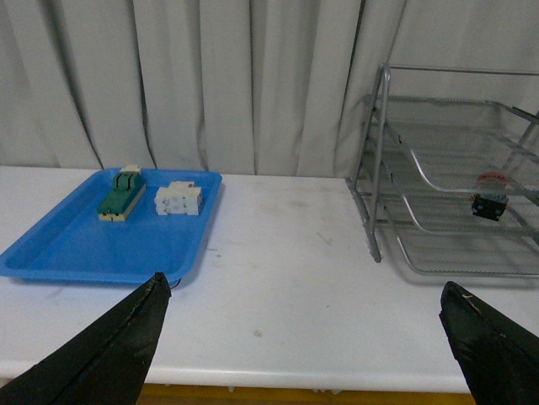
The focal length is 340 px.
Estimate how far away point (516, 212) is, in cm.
59.5
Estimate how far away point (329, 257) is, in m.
0.521
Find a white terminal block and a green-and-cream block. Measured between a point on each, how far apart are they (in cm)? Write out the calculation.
White terminal block: at (178, 198), depth ~ 59.4 cm
Green-and-cream block: at (120, 191), depth ~ 60.9 cm
Difference across the image ~ 11.1 cm
Depth difference = 60.9 - 59.4 = 1.5 cm
Distance = sqrt(difference across the image**2 + depth difference**2) = sqrt(11.1**2 + 1.5**2) = 11.2 cm
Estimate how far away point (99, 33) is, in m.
0.590
